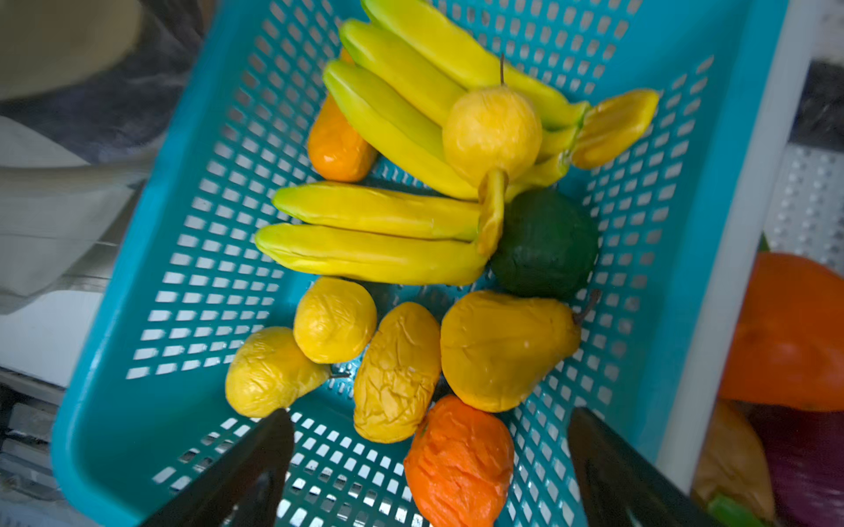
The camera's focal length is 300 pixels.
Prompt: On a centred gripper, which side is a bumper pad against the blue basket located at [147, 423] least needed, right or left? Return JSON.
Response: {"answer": "right"}

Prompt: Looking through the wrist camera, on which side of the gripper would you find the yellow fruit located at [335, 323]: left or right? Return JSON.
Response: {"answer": "left"}

